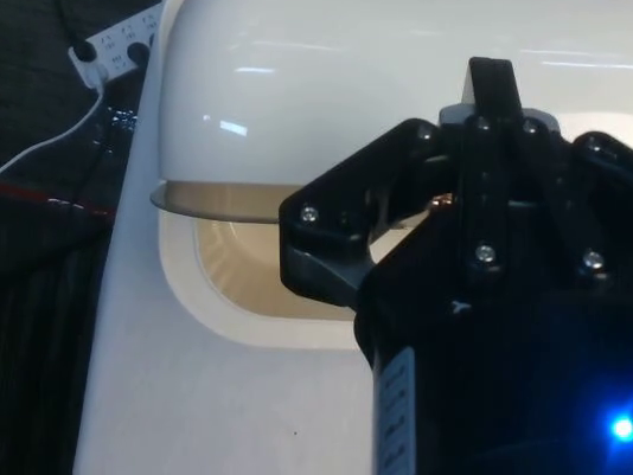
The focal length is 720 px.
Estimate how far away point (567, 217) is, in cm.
14.5
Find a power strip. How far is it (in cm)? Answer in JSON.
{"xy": [112, 43], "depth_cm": 135.7}
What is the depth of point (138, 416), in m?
0.62
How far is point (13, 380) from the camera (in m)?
1.27
